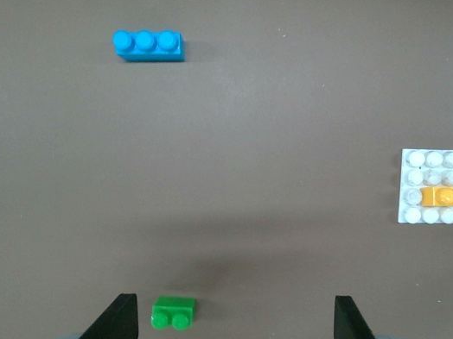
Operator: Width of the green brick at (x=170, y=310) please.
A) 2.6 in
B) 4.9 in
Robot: A
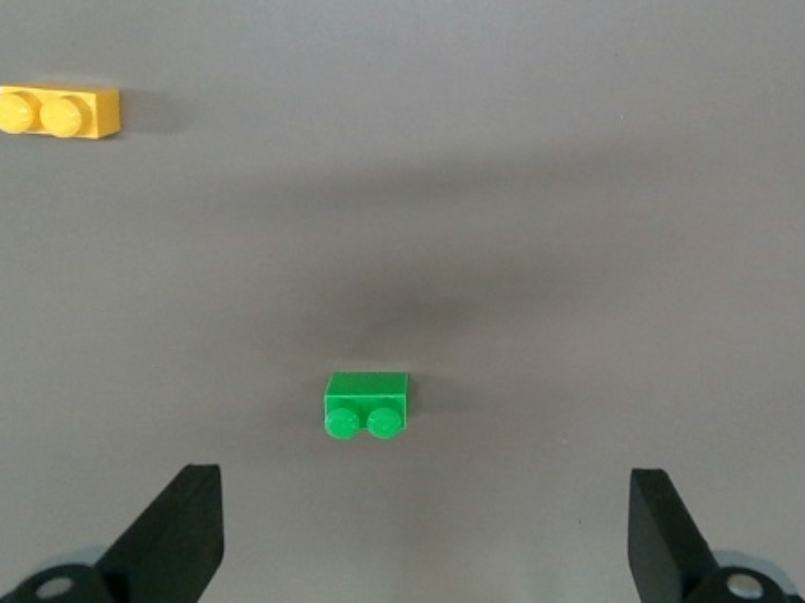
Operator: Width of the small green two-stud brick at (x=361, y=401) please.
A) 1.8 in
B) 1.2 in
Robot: A
